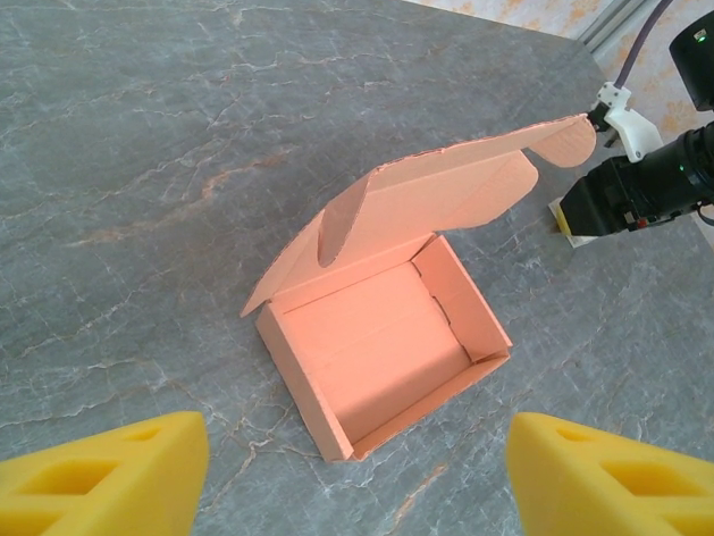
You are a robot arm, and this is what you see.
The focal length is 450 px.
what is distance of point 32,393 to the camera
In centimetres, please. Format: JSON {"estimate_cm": 23.3}
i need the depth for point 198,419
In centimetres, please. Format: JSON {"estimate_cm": 8.9}
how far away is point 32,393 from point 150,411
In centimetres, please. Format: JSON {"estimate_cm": 6.0}
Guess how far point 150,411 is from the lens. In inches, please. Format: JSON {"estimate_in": 9.9}
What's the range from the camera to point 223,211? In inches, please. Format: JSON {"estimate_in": 12.8}
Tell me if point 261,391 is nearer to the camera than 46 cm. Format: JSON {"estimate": true}
